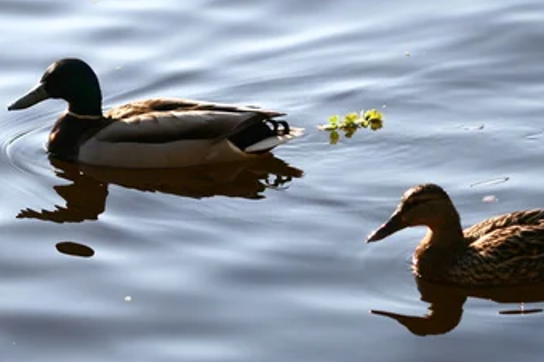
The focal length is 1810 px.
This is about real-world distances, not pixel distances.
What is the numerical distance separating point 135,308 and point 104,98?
3675 millimetres

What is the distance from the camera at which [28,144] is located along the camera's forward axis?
1252cm

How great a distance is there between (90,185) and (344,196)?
1835 mm

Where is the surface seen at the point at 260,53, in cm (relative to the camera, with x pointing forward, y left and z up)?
(1343, 9, 94)

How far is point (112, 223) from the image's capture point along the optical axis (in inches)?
436

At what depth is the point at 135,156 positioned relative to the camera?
39.8 ft

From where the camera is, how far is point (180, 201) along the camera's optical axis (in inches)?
452

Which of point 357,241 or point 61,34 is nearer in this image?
point 357,241

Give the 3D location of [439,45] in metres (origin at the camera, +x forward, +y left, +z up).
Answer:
(13.35, -1.23, 1.00)

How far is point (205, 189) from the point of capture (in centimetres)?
1181

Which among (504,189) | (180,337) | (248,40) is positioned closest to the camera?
(180,337)

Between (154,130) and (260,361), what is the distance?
3.40m

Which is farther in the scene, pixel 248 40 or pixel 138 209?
pixel 248 40

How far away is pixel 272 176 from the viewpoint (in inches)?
466

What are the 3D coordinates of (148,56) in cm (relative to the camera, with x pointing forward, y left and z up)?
(1353, 92, 92)

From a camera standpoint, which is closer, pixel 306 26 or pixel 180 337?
pixel 180 337

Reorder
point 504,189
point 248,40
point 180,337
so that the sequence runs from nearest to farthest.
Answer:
point 180,337 < point 504,189 < point 248,40

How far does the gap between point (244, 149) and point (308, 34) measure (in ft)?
6.50

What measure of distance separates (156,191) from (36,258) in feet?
4.72

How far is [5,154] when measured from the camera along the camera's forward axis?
12252 millimetres

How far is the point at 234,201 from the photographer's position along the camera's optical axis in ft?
37.7

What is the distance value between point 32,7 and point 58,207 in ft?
11.3

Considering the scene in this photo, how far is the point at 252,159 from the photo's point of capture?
1227 centimetres
